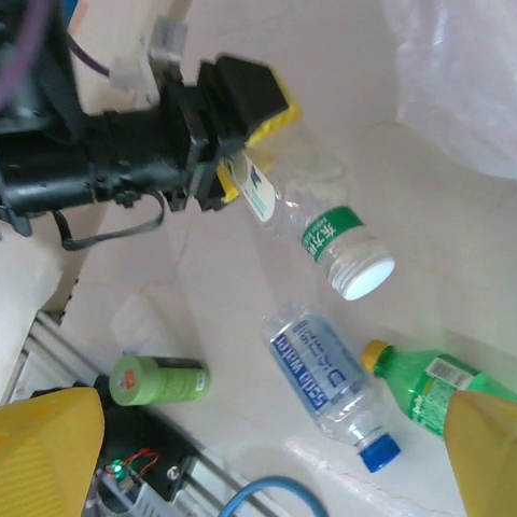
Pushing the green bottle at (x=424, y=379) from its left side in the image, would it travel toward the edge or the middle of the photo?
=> The edge.
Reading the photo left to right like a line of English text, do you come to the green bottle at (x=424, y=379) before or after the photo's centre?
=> After.
